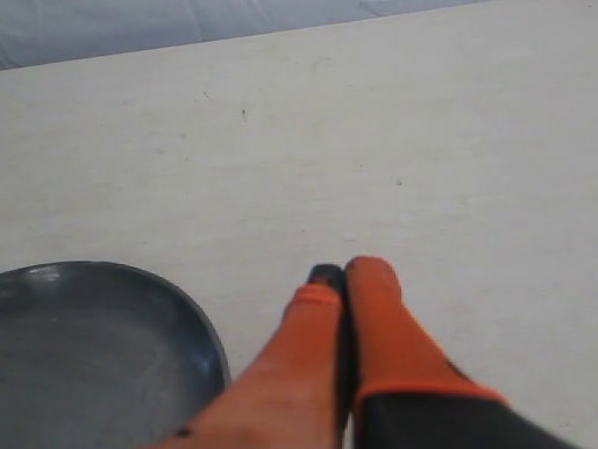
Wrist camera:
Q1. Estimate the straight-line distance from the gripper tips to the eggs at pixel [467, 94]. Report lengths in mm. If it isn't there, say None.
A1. None

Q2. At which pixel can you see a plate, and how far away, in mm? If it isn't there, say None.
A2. [143, 349], 332 mm

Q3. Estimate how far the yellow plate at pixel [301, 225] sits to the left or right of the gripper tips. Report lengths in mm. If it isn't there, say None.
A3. None

